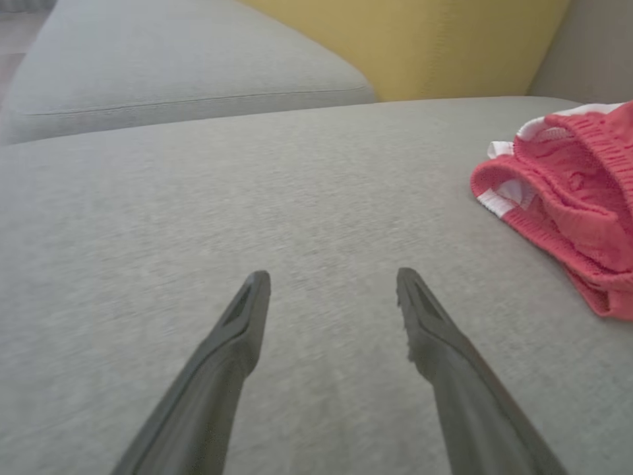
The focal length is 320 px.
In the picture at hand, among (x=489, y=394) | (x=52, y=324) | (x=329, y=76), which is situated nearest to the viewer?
(x=489, y=394)

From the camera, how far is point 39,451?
0.310ft

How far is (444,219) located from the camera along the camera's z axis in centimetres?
19.1

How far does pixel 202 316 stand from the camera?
13.2 cm

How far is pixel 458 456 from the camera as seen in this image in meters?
0.06

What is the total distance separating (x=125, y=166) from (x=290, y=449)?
20.4cm

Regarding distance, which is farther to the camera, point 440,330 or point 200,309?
point 200,309

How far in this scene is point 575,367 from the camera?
5.04 inches

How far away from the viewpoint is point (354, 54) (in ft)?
2.19

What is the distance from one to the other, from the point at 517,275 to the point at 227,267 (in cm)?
14.7

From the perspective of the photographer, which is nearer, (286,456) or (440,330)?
(440,330)

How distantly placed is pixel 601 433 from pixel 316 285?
12.7cm

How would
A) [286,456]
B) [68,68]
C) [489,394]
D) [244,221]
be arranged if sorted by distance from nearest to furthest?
[489,394]
[286,456]
[244,221]
[68,68]

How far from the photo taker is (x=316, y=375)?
11.8 cm

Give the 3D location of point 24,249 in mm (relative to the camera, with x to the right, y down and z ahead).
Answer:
(-140, 6, 155)

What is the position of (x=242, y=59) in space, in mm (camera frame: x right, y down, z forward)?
(-115, -278, 515)

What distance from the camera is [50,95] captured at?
401 millimetres

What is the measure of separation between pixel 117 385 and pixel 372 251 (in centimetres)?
12.1

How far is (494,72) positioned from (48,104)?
66.9 cm

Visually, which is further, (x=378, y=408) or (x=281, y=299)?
(x=281, y=299)

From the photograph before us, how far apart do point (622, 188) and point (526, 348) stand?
0.09 metres

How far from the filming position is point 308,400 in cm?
11.1

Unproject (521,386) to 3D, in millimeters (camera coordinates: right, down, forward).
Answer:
(82, 59, 120)
